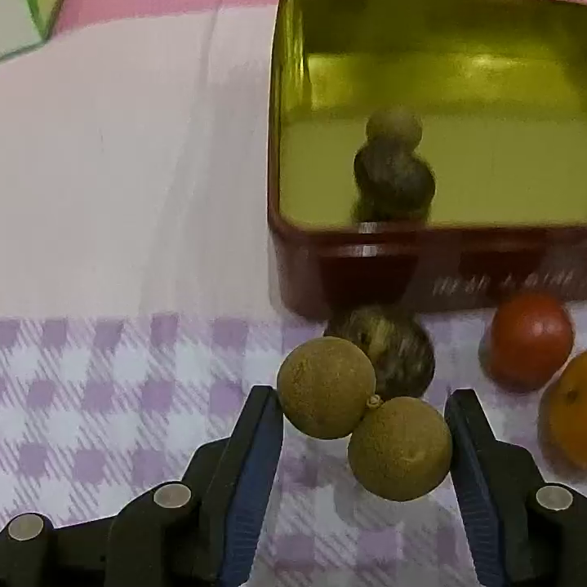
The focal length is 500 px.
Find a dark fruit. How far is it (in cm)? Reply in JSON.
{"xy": [401, 353], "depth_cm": 15.7}
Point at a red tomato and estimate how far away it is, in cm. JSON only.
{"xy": [532, 335], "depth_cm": 16.1}
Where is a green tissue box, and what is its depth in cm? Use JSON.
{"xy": [2, 10], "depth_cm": 26.4}
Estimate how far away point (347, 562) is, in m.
0.14
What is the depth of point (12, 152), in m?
0.23
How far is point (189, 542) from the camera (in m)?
0.07
